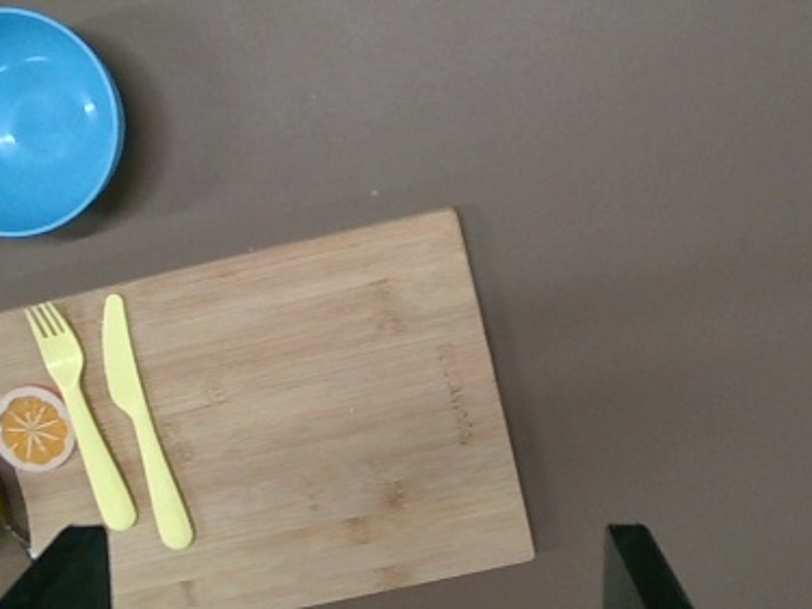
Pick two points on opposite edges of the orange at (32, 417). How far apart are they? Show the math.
Physical span ≈ 5.7 cm
Edges: (32, 386), (32, 471)
Span in pixels = 471 - 386 = 85 px
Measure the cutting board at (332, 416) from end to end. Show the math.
Physical span ≈ 25.0 cm
Edges: (120, 461), (493, 383)
Span in pixels = √((493 - 120)² + (461 - 383)²) = 381 px
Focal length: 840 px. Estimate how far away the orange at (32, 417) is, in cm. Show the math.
Distance = focal length · physical span / span in pixels = 840 · 5.7 / 85 = 56.3 cm
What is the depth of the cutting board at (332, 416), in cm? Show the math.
Distance = focal length · physical span / span in pixels = 840 · 25.0 / 381 = 55.1 cm
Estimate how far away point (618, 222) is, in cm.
54.0
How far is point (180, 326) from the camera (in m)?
0.543
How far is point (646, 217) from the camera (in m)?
0.539
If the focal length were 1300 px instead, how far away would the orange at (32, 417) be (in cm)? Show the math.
Distance = focal length · physical span / span in pixels = 1300 · 5.7 / 85 = 87.2 cm
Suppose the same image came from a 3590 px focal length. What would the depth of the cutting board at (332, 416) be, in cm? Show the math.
Distance = focal length · physical span / span in pixels = 3590 · 25.0 / 381 = 235.6 cm
